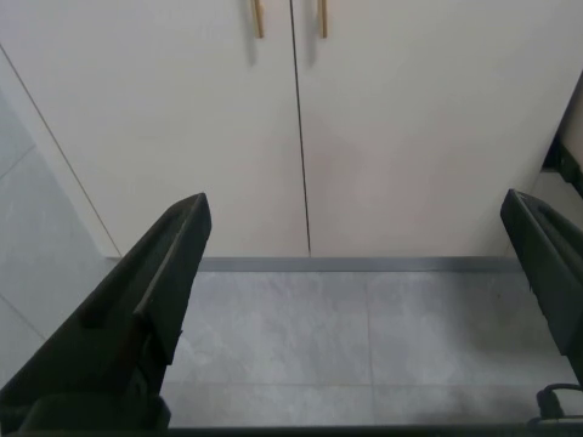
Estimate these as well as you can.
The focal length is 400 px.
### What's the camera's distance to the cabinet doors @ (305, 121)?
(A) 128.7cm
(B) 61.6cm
B

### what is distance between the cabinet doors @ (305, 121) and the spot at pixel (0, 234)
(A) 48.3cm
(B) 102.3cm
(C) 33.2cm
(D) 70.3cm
A

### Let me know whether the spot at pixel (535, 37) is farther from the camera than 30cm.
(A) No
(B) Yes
B

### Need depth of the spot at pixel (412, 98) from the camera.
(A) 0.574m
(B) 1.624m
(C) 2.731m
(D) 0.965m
A

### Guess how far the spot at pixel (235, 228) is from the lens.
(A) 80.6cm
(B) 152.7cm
A

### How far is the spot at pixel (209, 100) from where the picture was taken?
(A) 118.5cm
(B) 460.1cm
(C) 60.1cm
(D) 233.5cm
C

